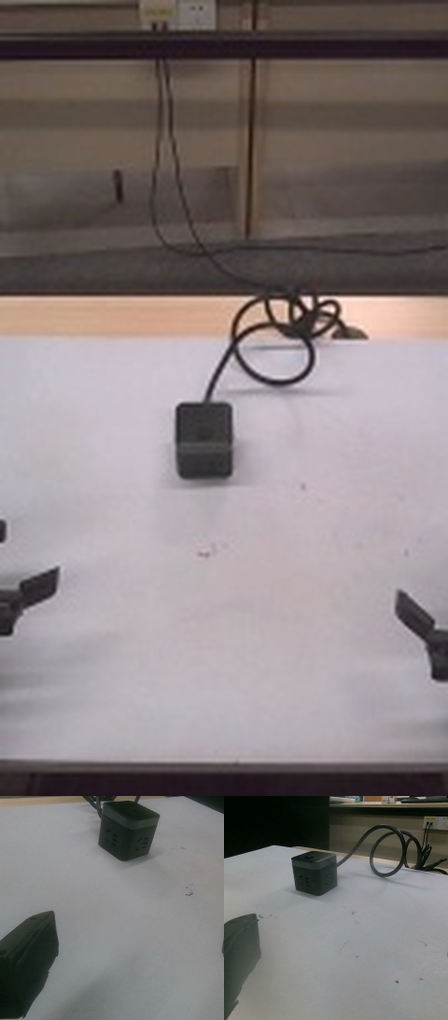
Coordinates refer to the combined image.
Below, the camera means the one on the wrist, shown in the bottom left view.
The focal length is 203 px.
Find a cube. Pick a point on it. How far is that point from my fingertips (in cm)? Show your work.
Where the fingertips would meet: at (137, 921), depth ≈ 11.4 cm
Cube: at (128, 830), depth ≈ 24.7 cm
Ahead = object depth - fingertip depth = 24.7 - 11.4 = 13.3 cm
Right of the fingertips ≈ 0.0 cm
Down from the fingertips ≈ -10.3 cm
Distance = √(ahead² + right² + down²) = √(13.3² + 0.0² + (-10.3)²) = 16.8 cm
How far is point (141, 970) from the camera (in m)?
0.161
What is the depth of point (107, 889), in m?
0.225
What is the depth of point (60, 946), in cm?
16.2
